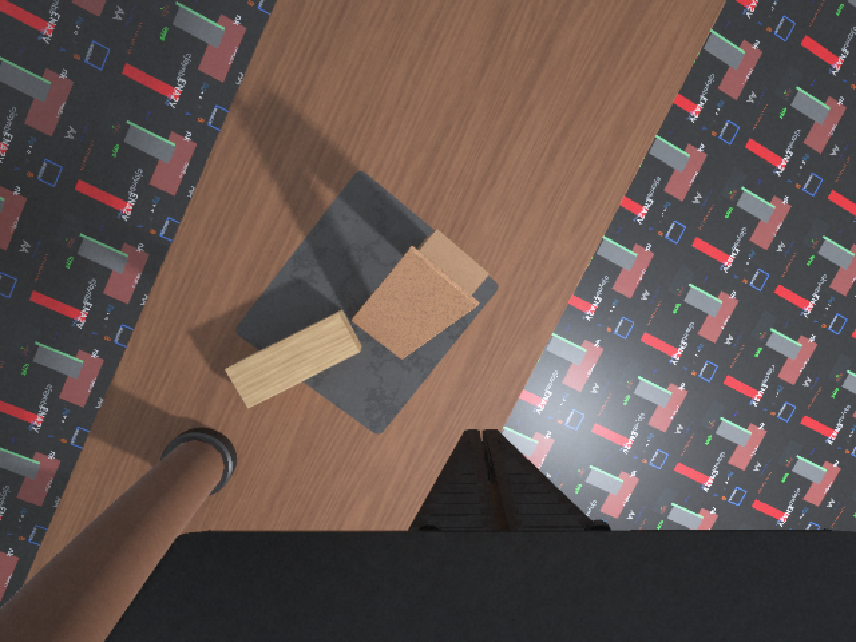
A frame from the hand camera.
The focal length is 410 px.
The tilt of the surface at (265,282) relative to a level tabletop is 1°.
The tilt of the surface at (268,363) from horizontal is 0°.
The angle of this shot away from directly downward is 9°.
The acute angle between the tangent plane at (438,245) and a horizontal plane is 0°.
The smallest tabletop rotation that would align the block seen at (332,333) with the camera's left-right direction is 26°.
